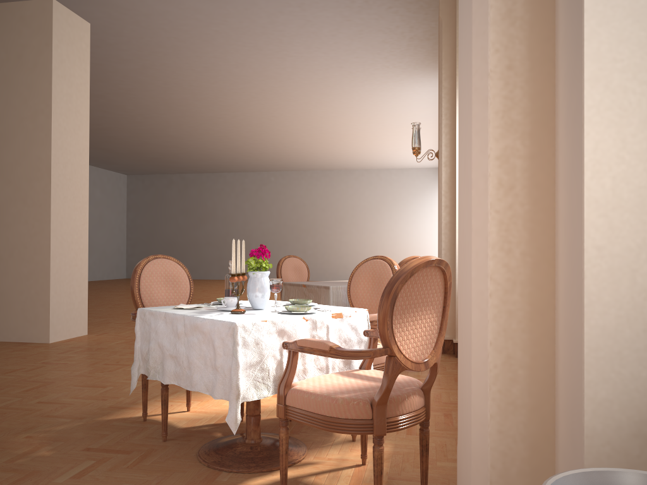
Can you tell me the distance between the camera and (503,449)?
105 centimetres

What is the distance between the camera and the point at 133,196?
71.0ft

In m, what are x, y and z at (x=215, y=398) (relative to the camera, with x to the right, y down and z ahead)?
(-0.42, 0.58, 2.17)

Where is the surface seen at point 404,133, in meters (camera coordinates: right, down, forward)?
(2.02, -2.91, 14.08)

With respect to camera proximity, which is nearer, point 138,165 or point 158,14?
point 158,14

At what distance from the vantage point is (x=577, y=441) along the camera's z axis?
89cm

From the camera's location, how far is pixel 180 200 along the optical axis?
2127cm

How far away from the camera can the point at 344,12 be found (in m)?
7.09

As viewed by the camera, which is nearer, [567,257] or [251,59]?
[567,257]

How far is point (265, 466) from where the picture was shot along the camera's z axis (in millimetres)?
2425

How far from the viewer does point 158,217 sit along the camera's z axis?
70.3ft

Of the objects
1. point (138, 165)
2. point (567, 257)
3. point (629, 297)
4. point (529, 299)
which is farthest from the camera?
point (138, 165)

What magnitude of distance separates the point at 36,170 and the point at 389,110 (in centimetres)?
769

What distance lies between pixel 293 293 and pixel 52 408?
7.34 feet

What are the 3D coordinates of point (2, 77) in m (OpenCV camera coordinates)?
(-3.42, -1.84, 5.98)

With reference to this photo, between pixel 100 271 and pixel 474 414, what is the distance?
20.6 m

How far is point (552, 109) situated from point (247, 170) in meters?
19.8

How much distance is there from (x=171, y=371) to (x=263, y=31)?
636 centimetres

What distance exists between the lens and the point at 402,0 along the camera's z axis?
675 centimetres

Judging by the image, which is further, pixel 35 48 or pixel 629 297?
pixel 35 48

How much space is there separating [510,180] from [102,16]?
754 cm

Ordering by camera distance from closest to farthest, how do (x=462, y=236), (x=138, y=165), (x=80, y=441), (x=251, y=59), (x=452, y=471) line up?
(x=462, y=236), (x=452, y=471), (x=80, y=441), (x=251, y=59), (x=138, y=165)

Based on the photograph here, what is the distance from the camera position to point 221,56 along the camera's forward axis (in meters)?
8.67
